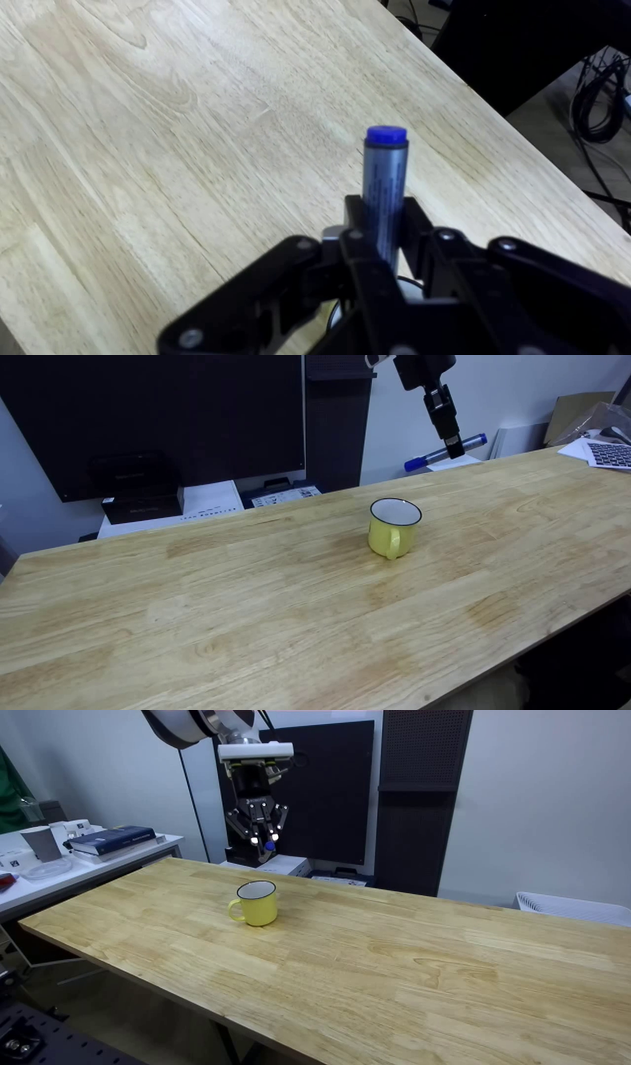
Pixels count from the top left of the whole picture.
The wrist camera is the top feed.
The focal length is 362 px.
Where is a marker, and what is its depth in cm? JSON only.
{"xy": [386, 170], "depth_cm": 15.0}
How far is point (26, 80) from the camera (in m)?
0.39
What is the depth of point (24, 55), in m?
0.40
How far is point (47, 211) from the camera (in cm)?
36.2
